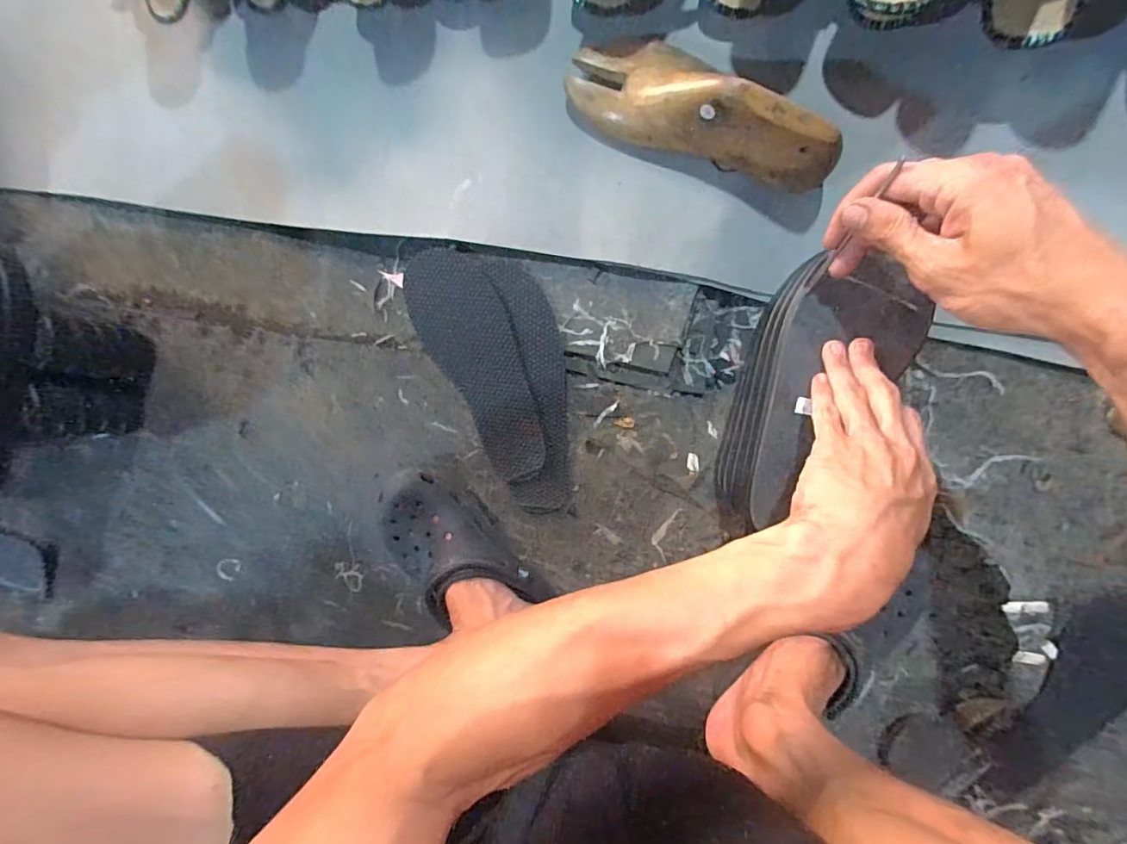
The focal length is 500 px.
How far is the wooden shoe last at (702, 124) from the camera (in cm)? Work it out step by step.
Edges: (565, 77), (841, 156)
Real size ≈ 23.6 cm
Size in the image = sqrt((841 - 565)^2 + (156 - 77)^2) = 287 px
Depth = focal length * real size / size in the image = 500 * 23.6 / 287 = 41.1 cm
